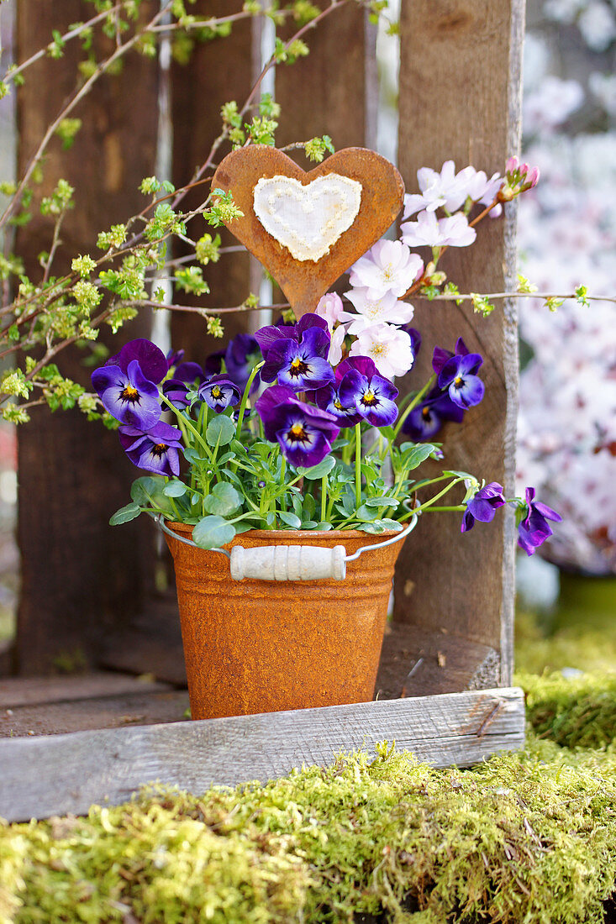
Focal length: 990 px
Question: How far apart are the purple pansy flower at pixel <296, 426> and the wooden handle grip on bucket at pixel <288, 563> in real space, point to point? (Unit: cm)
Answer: roughly 7.2 cm

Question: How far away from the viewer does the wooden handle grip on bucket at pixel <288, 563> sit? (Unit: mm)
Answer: roughly 516 mm

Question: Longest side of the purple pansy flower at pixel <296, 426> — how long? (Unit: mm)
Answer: roughly 45 mm

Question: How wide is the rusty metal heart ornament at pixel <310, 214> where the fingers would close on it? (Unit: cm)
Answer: roughly 10.1 cm

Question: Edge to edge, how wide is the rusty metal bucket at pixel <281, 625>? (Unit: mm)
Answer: roughly 116 mm

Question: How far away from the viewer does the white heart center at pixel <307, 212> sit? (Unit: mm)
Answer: roughly 587 mm

